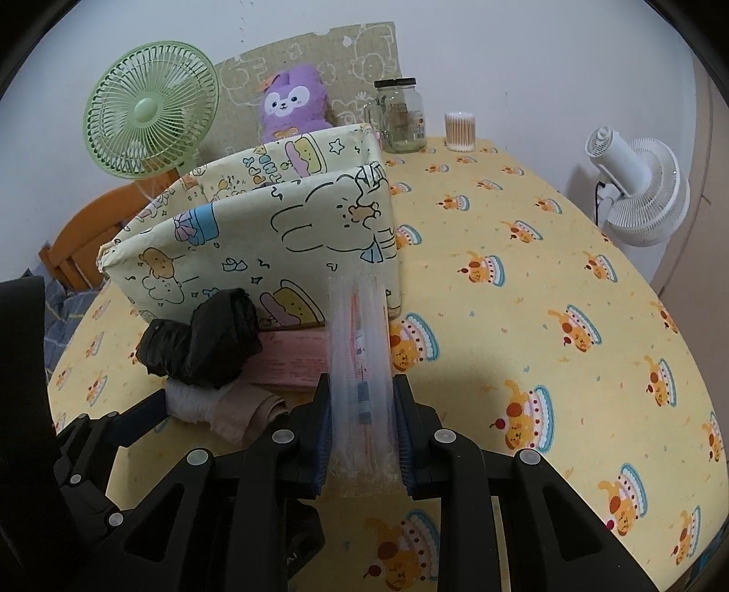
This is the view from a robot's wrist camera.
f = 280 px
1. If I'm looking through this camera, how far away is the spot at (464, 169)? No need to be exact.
~0.35 m.
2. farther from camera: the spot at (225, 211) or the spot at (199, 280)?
The spot at (199, 280).
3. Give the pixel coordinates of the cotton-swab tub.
(460, 130)
